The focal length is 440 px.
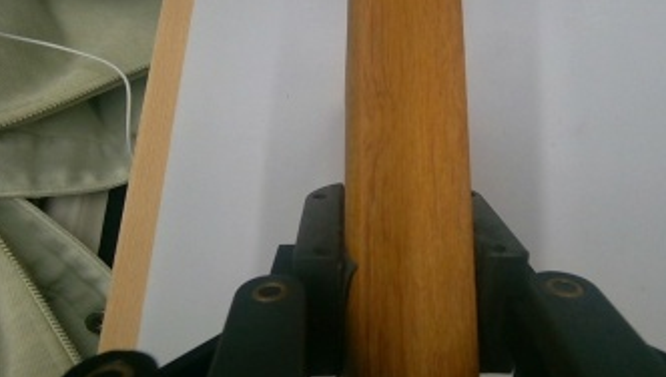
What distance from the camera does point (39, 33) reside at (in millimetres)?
293

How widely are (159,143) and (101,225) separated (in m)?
0.093

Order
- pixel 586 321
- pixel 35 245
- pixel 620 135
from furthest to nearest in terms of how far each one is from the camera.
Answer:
pixel 35 245
pixel 620 135
pixel 586 321

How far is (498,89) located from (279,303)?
163 millimetres

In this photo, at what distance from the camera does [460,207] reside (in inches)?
2.90

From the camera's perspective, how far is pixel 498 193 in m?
0.186

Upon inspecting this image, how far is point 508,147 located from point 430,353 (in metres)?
0.142

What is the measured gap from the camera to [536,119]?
18.8cm

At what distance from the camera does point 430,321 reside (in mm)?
69

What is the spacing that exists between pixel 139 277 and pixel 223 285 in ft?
0.143

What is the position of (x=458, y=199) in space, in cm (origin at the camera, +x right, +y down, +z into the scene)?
(2.2, 0.2, 7.4)

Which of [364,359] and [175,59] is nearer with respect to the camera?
[364,359]

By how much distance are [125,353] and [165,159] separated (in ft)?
0.560

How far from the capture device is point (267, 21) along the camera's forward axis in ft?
0.732

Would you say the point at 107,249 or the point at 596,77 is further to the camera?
the point at 107,249

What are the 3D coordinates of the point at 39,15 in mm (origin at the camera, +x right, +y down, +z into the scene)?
(-201, -119, 306)

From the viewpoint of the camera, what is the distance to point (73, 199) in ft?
0.880

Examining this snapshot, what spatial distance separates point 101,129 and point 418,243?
292 mm

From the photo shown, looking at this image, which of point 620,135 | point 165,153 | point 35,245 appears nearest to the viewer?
point 620,135

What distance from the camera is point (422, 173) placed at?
74mm

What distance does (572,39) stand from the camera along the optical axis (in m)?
0.191

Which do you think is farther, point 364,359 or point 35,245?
point 35,245

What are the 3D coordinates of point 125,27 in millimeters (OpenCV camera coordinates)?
(-145, -113, 311)
